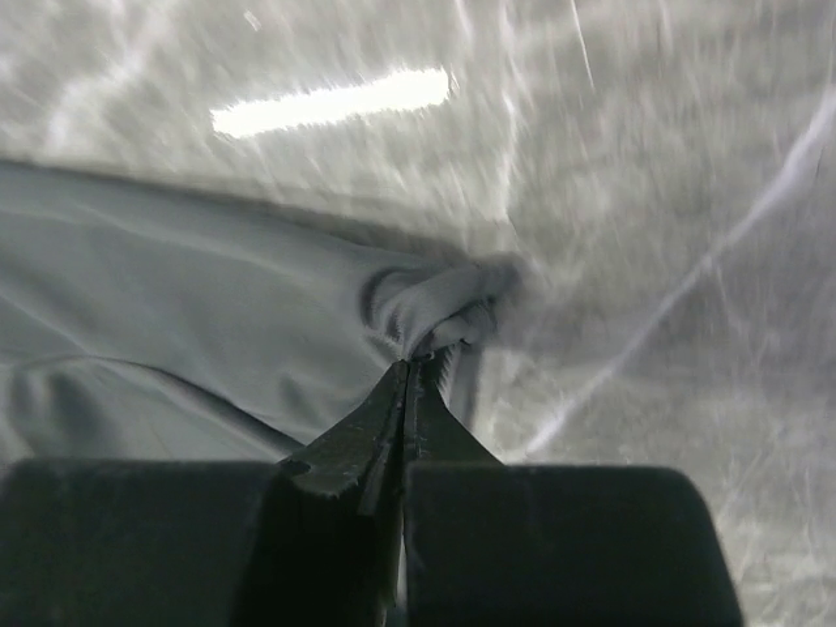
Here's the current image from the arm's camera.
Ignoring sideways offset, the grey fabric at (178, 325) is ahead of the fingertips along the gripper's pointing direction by 3.8 cm.
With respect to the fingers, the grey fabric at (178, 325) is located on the left.
